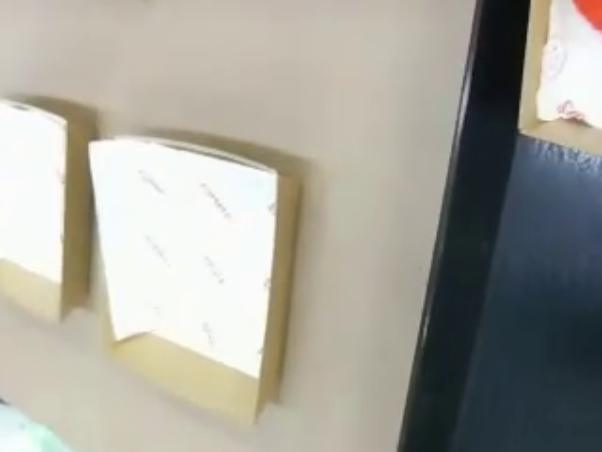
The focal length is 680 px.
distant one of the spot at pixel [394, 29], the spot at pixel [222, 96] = The spot at pixel [222, 96].
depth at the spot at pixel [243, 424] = 41 cm.
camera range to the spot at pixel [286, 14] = 35 cm.
